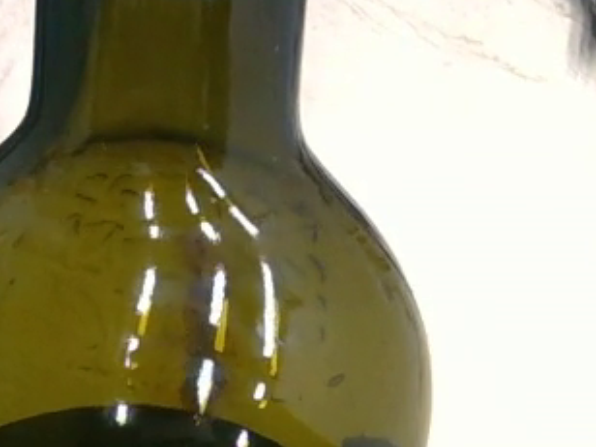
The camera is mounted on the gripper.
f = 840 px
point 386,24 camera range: 348 mm
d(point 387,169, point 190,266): 248 mm
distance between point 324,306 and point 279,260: 7 mm
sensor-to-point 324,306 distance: 91 mm
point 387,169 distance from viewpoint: 327 mm
